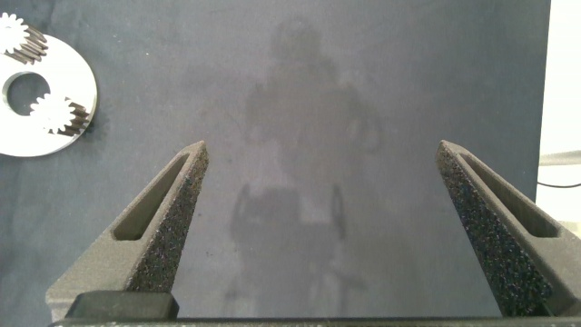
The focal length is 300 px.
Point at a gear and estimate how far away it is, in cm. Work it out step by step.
Location: (59, 114)
Edge pixels: (55, 133), (63, 97)
Size in the image = √((63 − 55)² + (133 − 97)²) = 37 px
Physical size ≈ 3.7 cm
Distance from the camera = focal length × physical size ÷ size in the image = 300 × 3.7 ÷ 37 = 30.0 cm
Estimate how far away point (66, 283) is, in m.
0.066
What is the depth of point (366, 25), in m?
0.364
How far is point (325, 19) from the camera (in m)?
0.361
